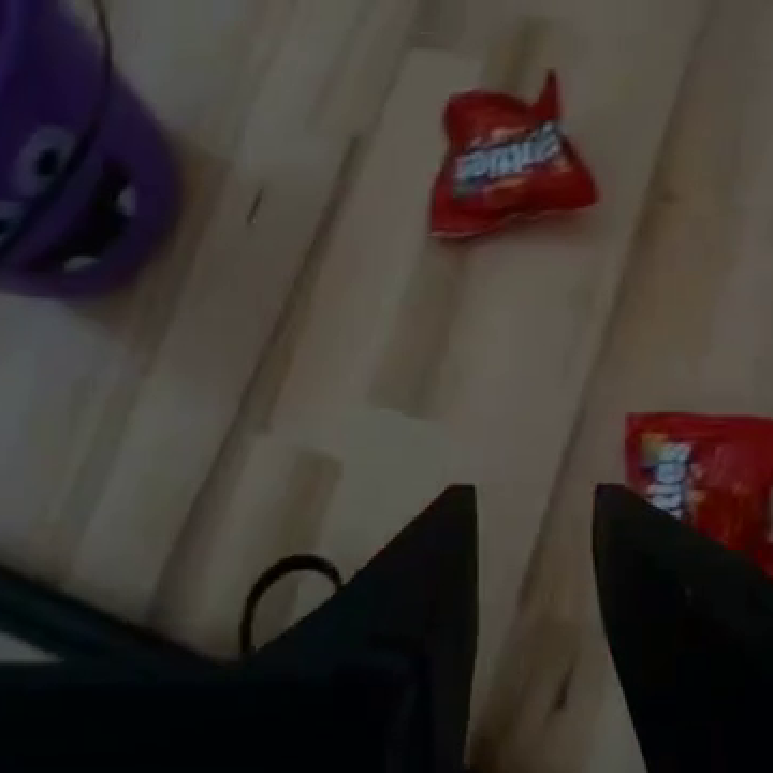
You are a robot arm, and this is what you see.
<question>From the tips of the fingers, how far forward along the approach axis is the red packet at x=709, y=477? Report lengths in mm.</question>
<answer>Looks like 144 millimetres.</answer>
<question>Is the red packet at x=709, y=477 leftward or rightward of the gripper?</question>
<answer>I'd say right.</answer>
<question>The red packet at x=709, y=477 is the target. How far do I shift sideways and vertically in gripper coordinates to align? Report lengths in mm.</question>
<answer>Shift 80 millimetres to the right and 67 millimetres down.</answer>
